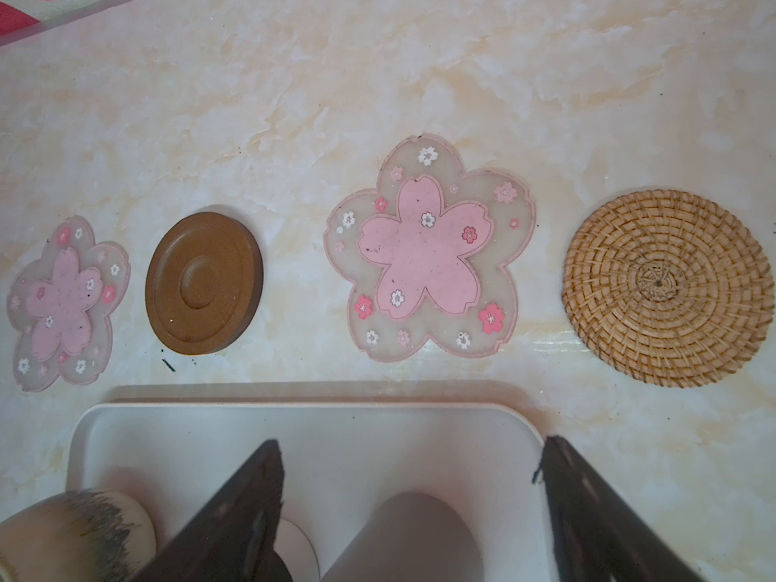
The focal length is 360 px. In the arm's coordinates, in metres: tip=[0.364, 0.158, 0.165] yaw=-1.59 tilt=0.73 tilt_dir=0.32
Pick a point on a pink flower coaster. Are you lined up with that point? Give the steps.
Pink flower coaster: at (426, 237)
Going straight down, the gripper lands at: (474, 384)
Gap right in the picture ≈ -0.030 m
Gap up in the picture ≈ 0.093 m
Picture right, in the arm's axes = (cos(yaw), sin(yaw)) = (cos(-1.59), sin(-1.59)) = (-0.019, -1.000)
Picture up, in the arm's axes = (-sin(yaw), cos(yaw)) = (1.000, -0.019)
Move = gap right * picture right + gap up * picture up = -0.030 * (-0.019, -1.000) + 0.093 * (1.000, -0.019) = (0.094, 0.028) m
Target = tip + move = (0.364, 0.158) + (0.094, 0.028) = (0.458, 0.186) m
Distance to move = sqrt(0.094^2 + 0.028^2) = 0.098 m
Lined up (within 0.02 m)? 0.098 >= 0.02, so no
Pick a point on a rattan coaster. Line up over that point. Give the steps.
Rattan coaster: at (668, 287)
Going straight down, the gripper lands at: (474, 384)
Gap right in the picture ≈ 0.115 m
Gap up in the picture ≈ 0.054 m
Picture right, in the arm's axes = (cos(yaw), sin(yaw)) = (cos(-1.59), sin(-1.59)) = (-0.019, -1.000)
Picture up, in the arm's axes = (-sin(yaw), cos(yaw)) = (1.000, -0.019)
Move = gap right * picture right + gap up * picture up = 0.115 * (-0.019, -1.000) + 0.054 * (1.000, -0.019) = (0.052, -0.116) m
Target = tip + move = (0.364, 0.158) + (0.052, -0.116) = (0.416, 0.042) m
Distance to move = sqrt(0.052^2 + (-0.116)^2) = 0.127 m
Already lined up (within 0.02 m)? 0.127 >= 0.02, so no
